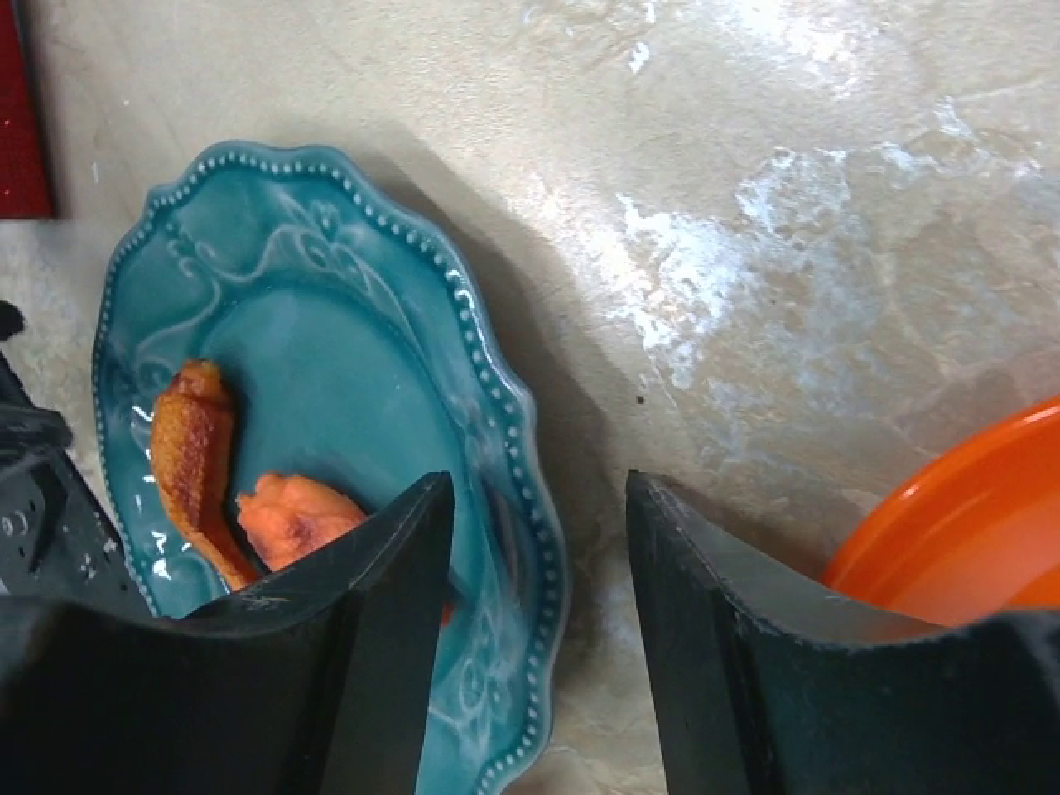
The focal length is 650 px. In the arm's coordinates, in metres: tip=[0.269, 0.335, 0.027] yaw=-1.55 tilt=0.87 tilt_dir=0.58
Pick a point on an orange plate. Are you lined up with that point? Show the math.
Orange plate: pixel (958, 547)
Going straight down, the gripper lands at: (537, 486)
Error right in the image ≈ 0.082 m
Error up in the image ≈ 0.002 m
Image right, in the arm's axes = (cos(yaw), sin(yaw)) = (cos(-1.55), sin(-1.55)) = (0.021, -1.000)
Image up, in the arm's axes = (-sin(yaw), cos(yaw)) = (1.000, 0.021)
Move = error right · image right + error up · image up = 0.082 · (0.021, -1.000) + 0.002 · (1.000, 0.021) = (0.004, -0.082) m
Target = tip + move = (0.269, 0.335) + (0.004, -0.082) = (0.273, 0.253) m
Length of the move = √(0.004² + (-0.082)²) = 0.082 m
Lined up (within 0.02 m)? 0.082 ≥ 0.02, so no
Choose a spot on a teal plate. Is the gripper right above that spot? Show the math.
Teal plate: pixel (270, 265)
Going straight down, the gripper lands at: (537, 486)
Error right in the image ≈ -0.091 m
Error up in the image ≈ 0.052 m
Image right, in the arm's axes = (cos(yaw), sin(yaw)) = (cos(-1.55), sin(-1.55)) = (0.021, -1.000)
Image up, in the arm's axes = (-sin(yaw), cos(yaw)) = (1.000, 0.021)
Move = error right · image right + error up · image up = -0.091 · (0.021, -1.000) + 0.052 · (1.000, 0.021) = (0.050, 0.092) m
Target = tip + move = (0.269, 0.335) + (0.050, 0.092) = (0.319, 0.427) m
Length of the move = √(0.050² + 0.092²) = 0.105 m
Lined up (within 0.02 m)? 0.105 ≥ 0.02, so no
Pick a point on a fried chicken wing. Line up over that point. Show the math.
Fried chicken wing: pixel (192, 409)
Going straight down, the gripper lands at: (537, 486)
Error right in the image ≈ -0.114 m
Error up in the image ≈ 0.010 m
Image right, in the arm's axes = (cos(yaw), sin(yaw)) = (cos(-1.55), sin(-1.55)) = (0.021, -1.000)
Image up, in the arm's axes = (-sin(yaw), cos(yaw)) = (1.000, 0.021)
Move = error right · image right + error up · image up = -0.114 · (0.021, -1.000) + 0.010 · (1.000, 0.021) = (0.008, 0.114) m
Target = tip + move = (0.269, 0.335) + (0.008, 0.114) = (0.277, 0.449) m
Length of the move = √(0.008² + 0.114²) = 0.114 m
Lined up before the move (within 0.02 m)? 0.114 ≥ 0.02, so no
